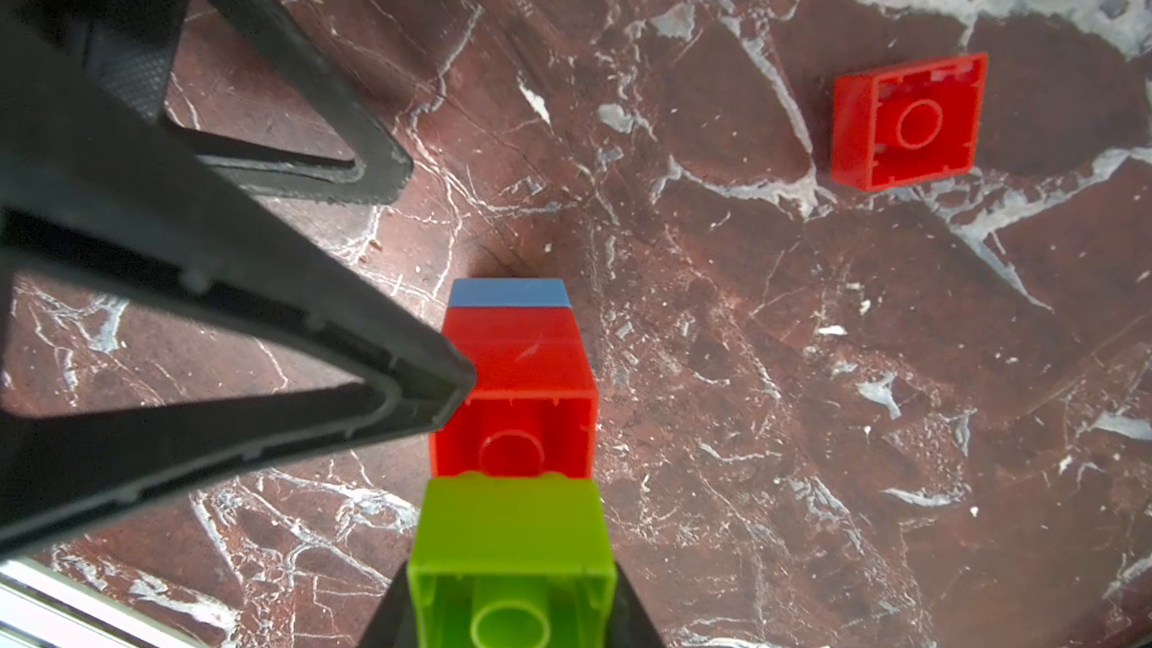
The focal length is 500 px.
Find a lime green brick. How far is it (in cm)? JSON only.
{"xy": [511, 559], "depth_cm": 7.7}
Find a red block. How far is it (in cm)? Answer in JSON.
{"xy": [904, 110], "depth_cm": 14.8}
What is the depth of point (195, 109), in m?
0.167
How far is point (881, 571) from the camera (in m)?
0.245
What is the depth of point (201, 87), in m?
0.164
